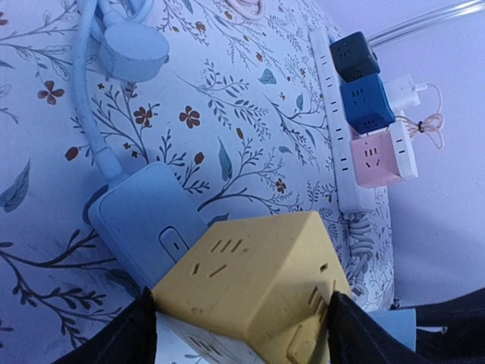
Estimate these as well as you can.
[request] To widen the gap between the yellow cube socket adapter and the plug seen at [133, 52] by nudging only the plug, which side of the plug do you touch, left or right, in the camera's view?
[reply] right
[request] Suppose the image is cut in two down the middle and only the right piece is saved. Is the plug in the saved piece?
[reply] no
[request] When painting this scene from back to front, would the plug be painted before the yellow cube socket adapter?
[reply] yes
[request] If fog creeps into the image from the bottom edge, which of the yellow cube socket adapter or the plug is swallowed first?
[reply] the yellow cube socket adapter
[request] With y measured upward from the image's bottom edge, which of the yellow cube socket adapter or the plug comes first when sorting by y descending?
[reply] the plug
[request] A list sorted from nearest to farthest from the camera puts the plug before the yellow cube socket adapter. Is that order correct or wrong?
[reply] wrong
